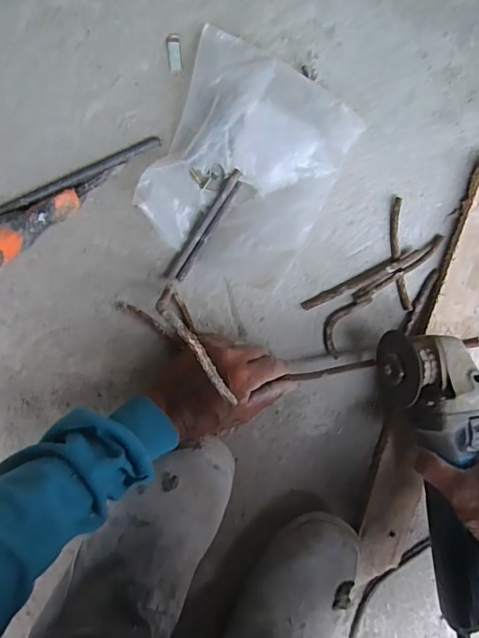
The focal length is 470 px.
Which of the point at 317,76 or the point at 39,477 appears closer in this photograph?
the point at 39,477

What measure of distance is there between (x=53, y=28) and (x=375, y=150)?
317 mm

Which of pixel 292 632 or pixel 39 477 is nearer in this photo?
pixel 39 477

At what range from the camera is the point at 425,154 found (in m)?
0.48

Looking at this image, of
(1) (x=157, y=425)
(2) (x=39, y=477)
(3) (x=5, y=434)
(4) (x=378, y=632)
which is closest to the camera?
(2) (x=39, y=477)

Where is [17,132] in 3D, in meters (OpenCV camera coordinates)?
(-0.197, -0.167, 0.420)

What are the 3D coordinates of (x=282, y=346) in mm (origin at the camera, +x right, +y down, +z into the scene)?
(43, 27, 473)

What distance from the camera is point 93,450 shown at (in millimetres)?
351

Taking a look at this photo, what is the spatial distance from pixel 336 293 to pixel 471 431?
0.573 ft

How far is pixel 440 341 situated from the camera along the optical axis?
41.6cm

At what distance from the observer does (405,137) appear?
18.63 inches

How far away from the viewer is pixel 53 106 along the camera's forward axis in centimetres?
42.4

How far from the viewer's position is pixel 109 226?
0.44 m

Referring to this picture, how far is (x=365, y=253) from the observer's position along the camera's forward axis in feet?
1.57

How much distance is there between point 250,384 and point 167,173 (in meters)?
0.20

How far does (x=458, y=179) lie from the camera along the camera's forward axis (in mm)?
488

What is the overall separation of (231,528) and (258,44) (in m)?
0.48

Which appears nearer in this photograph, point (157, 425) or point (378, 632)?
point (157, 425)

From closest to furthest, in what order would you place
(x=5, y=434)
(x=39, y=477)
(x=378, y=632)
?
(x=39, y=477)
(x=5, y=434)
(x=378, y=632)

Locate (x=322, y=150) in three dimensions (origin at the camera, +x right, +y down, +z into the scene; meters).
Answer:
(0.078, -0.158, 0.442)

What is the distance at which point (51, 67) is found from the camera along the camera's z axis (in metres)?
0.42

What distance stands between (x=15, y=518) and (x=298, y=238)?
318 mm
